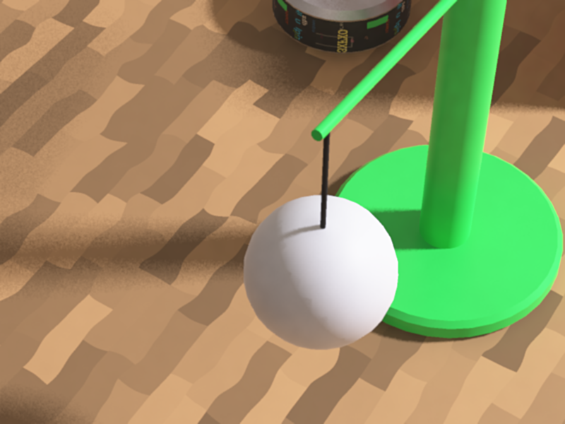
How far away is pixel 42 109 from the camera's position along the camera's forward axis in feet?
3.01

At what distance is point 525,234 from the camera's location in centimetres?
84.3

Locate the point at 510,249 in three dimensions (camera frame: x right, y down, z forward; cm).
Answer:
(12.1, 2.0, 83.6)

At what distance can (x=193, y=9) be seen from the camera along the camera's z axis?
38.26 inches

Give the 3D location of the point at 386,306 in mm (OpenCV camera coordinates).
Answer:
(44, 40, 671)

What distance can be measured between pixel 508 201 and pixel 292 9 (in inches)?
7.06

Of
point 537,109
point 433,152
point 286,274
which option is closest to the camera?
point 286,274

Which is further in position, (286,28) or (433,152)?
(286,28)

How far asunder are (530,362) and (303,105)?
0.21m

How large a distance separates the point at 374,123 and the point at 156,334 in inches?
7.50

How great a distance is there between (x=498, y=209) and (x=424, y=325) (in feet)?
0.28

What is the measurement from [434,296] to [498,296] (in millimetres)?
33

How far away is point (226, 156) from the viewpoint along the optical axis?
895 millimetres

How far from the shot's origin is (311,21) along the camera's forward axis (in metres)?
0.93

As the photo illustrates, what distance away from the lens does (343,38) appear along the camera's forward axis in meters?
0.93

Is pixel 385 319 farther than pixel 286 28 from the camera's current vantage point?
No

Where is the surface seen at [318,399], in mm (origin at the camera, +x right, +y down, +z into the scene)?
(18, 94, 792)

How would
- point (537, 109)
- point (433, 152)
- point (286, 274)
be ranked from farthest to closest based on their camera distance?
point (537, 109) > point (433, 152) > point (286, 274)

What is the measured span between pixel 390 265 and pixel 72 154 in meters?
0.29

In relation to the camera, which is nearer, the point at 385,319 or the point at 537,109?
the point at 385,319

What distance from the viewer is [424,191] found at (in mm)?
817

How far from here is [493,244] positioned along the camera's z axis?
838mm

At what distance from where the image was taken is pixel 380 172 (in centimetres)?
87.0
